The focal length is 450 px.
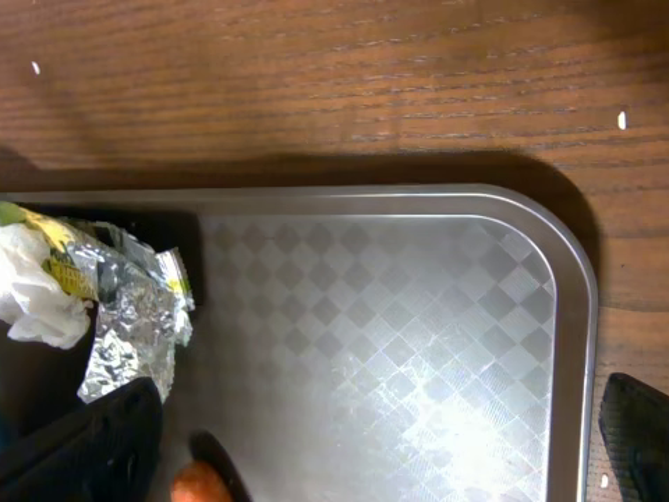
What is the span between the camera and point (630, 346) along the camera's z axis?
172 millimetres

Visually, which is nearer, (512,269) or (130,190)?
(512,269)

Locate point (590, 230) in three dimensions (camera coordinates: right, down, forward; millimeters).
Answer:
(100, -8, 169)

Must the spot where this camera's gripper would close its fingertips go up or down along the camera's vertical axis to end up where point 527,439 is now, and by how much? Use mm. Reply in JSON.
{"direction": "down", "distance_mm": 51}

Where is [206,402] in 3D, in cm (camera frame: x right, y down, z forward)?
(-7.2, 8.7, 26.5)

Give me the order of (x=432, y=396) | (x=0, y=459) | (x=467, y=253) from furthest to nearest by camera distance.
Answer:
1. (x=432, y=396)
2. (x=467, y=253)
3. (x=0, y=459)

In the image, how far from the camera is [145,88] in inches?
9.17

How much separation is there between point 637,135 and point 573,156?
22 mm

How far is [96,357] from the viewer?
23.6 centimetres

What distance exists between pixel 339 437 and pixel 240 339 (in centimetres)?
7.3

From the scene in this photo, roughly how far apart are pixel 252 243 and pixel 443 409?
4.78 inches

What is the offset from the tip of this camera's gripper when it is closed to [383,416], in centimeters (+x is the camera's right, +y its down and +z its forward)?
(1.7, 4.7, 12.8)

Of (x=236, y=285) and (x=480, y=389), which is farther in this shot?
(x=236, y=285)

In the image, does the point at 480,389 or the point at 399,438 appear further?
the point at 399,438

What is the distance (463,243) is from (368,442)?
11.5 centimetres

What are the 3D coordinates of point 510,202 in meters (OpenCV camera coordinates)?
(0.068, -0.019, 0.170)

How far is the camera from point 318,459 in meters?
0.24

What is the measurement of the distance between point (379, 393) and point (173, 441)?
143mm

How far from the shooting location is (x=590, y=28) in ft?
0.50

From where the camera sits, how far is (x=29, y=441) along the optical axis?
70mm

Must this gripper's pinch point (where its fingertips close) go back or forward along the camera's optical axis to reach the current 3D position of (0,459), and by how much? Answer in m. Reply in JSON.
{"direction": "back", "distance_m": 0.029}

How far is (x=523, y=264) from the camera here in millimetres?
180

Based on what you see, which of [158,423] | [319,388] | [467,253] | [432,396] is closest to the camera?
[158,423]

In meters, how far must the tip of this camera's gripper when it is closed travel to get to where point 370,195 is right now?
0.11

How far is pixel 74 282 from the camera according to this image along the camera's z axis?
247 mm

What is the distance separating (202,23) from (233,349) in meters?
0.16

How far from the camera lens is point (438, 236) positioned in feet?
0.63
